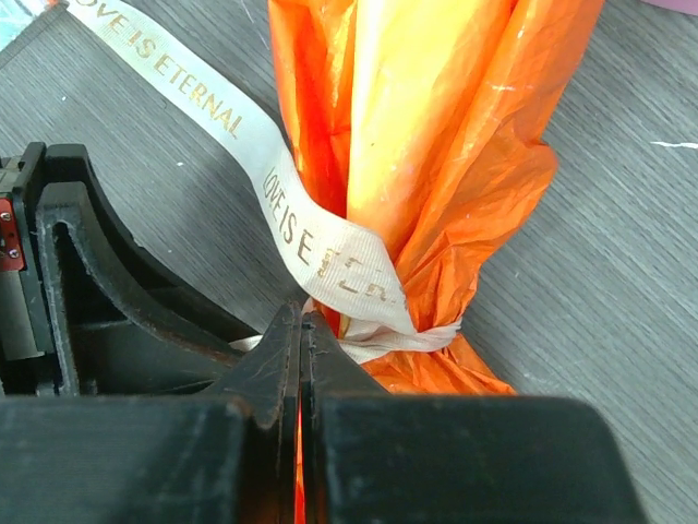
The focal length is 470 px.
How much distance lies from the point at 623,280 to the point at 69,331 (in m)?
0.207

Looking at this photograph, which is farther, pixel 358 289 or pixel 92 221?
pixel 358 289

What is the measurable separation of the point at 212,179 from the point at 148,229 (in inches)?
1.81

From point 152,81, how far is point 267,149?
0.075m

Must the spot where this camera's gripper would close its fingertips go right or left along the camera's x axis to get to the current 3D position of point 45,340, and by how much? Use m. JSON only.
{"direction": "left", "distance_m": 0.069}

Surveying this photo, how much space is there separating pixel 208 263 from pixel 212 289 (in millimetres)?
14

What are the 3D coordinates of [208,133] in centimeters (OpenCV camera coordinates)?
(-7.0, -6.3, 22.8)

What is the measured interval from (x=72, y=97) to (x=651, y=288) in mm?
292

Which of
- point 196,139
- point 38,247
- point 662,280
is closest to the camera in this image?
point 38,247

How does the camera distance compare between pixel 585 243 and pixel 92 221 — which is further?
pixel 585 243

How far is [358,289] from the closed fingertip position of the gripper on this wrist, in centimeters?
2.1

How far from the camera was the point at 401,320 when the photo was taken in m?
0.163

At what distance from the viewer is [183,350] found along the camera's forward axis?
155 mm

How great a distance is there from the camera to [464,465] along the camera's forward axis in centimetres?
3.2

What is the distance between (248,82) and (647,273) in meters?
0.193

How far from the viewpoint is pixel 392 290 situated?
157mm

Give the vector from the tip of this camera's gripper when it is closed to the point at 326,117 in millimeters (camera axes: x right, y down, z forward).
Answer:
(6, -73, 31)

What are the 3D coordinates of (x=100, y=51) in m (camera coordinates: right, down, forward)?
(-0.128, -0.109, 0.233)

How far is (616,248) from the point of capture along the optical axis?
0.203 meters

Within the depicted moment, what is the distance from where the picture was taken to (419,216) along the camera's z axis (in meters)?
0.160

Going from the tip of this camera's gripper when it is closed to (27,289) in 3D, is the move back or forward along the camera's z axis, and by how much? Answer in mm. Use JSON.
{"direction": "back", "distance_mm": 32}

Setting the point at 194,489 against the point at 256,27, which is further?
the point at 256,27

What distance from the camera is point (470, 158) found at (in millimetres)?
151

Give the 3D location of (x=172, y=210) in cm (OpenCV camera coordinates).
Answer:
(-9.2, -2.7, 23.8)

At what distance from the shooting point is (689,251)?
0.649 ft

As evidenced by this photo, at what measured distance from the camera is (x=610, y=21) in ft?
0.625

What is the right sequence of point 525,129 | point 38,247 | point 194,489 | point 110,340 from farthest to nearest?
point 525,129 → point 110,340 → point 38,247 → point 194,489
